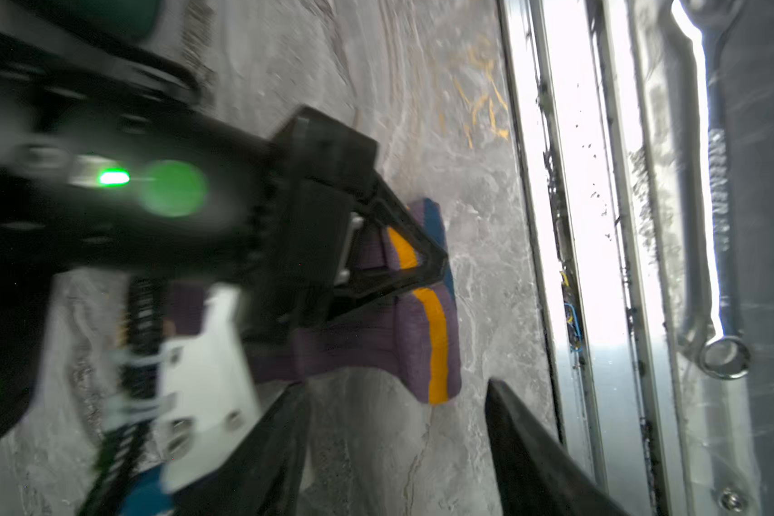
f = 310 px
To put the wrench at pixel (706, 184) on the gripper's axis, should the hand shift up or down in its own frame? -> In the end effector's frame, pointing straight at the wrench at pixel (706, 184) requires the gripper to move up.
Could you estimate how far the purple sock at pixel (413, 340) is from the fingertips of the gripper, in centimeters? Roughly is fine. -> I estimate 7 cm.
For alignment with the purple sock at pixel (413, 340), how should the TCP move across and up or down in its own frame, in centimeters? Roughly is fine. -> It's 1 cm right and 3 cm down in the gripper's frame.
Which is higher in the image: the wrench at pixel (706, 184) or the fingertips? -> The wrench at pixel (706, 184) is higher in the image.
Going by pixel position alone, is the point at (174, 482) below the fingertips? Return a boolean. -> True.
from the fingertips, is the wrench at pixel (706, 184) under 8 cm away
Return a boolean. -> False
